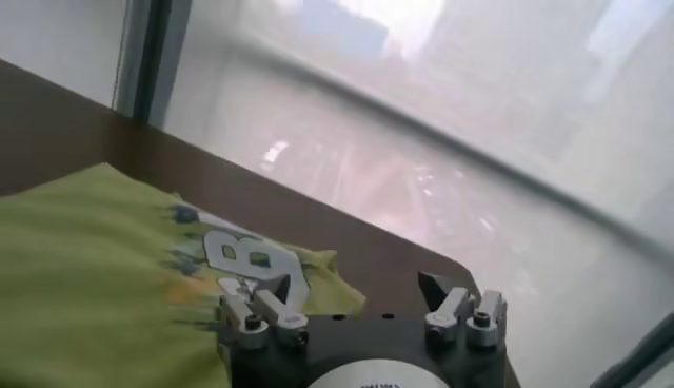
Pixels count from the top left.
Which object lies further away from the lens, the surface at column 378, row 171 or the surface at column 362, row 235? The surface at column 378, row 171.
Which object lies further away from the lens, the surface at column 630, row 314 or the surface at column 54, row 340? The surface at column 630, row 314.
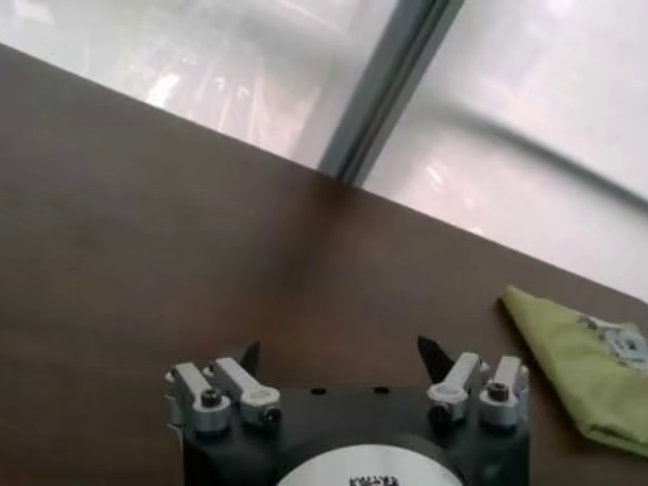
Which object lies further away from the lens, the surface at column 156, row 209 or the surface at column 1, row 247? The surface at column 156, row 209.
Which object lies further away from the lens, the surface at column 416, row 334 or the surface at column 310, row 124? The surface at column 310, row 124.
